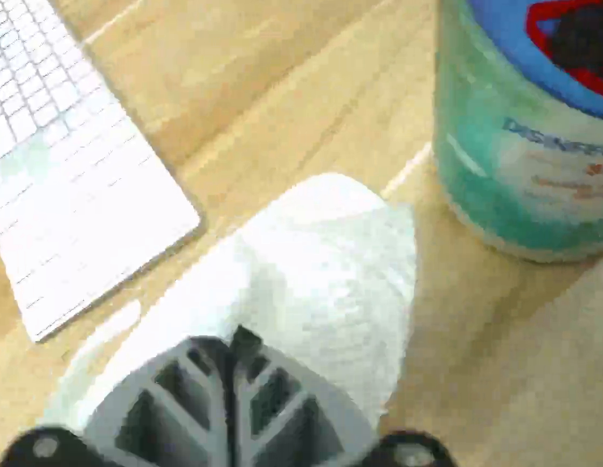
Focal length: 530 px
Please report the distance between the lens and point [248, 81]. [inches] No need to be exact. -> It's 13 inches away.
Please report the distance between the lens and point [118, 436]. [inches] No need to be exact. -> It's 3 inches away.
Please report the distance between the lens and point [424, 61]. [inches] No need to be exact. -> It's 13 inches away.
